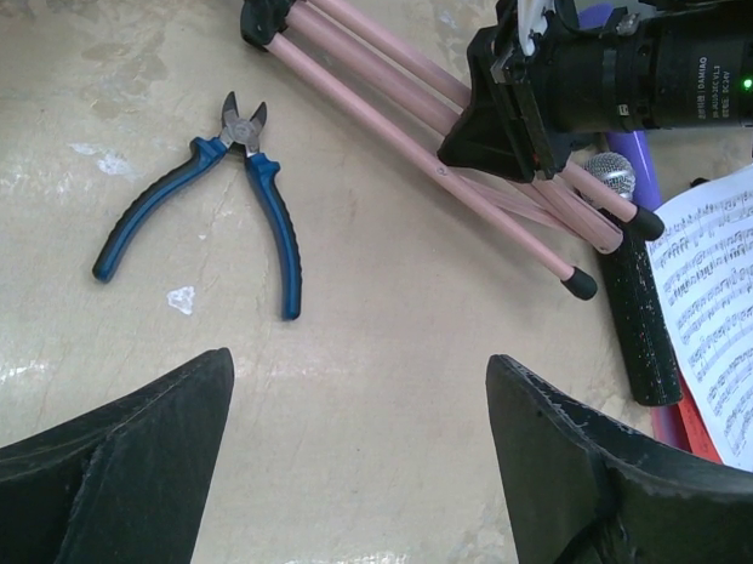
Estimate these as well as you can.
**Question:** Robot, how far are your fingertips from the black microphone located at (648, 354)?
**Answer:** 40.2 cm.

